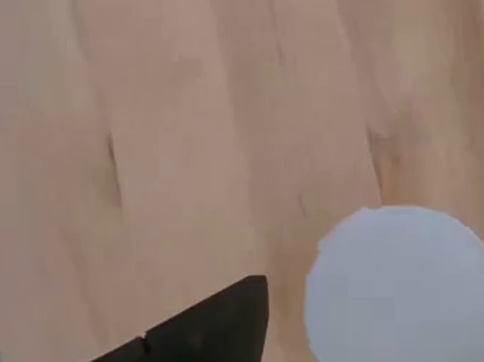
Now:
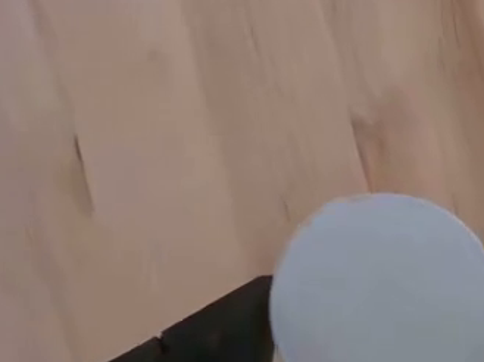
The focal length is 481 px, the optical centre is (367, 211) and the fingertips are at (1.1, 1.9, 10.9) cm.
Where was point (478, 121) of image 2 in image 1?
out of view
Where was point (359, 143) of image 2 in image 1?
[375, 156]
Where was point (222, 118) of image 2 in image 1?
[247, 127]
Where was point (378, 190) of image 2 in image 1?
[391, 199]
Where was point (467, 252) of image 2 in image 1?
[474, 259]
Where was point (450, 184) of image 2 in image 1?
[457, 195]
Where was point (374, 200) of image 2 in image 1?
[399, 211]
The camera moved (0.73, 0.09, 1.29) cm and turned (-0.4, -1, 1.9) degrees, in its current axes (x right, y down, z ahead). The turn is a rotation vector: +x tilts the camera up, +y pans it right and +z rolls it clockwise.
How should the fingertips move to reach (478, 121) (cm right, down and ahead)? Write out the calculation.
Same point in image 1: out of view, so can't triangulate
Depth by eye ≈ 15.9 cm
Right of the camera = (x - centre x) × depth / focal length = (478 - 367) × 15.9 / 481 = 3.7 cm
Down from the camera = (y - centre y) × depth / focal length = (121 - 211) × 15.9 / 481 = -3.0 cm
Offset = (right, down, depth) - fingertips = (3.7, -3.0, 15.9) - (1.1, 1.9, 10.9) = (2.6, -4.9, 5.0) cm
Between the fingers? no
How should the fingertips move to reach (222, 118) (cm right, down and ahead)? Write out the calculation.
Same point in image 1: (247, 127)
Lens distortion: small
Without the rotation = (247, 127) rotated by (0.4, 1, -1.9) degrees = (253, 128)
Parallax in x = 253 - 222 = 31 px
Pixels from centre = 253 - 367 = -114 px
Depth = (focal length × move right - pixels from centre × move ahead) / parallax = (481 × 0.73 - (-114) × 1.29) / 31 = (351.13 - (-147.06)) / 31 = 498.19 / 31 = 16.1 cm
Right of the camera = (x - centre x) × depth / focal length = (222 - 367) × 16.1 / 481 = -4.9 cm
Down from the camera = (y - centre y) × depth / focal length = (118 - 211) × 16.1 / 481 = -3.1 cm
Offset = (right, down, depth) - fingertips = (-4.9, -3.1, 16.1) - (1.1, 1.9, 10.9) = (-6.0, -5.0, 5.2) cm
Between the fingers? no
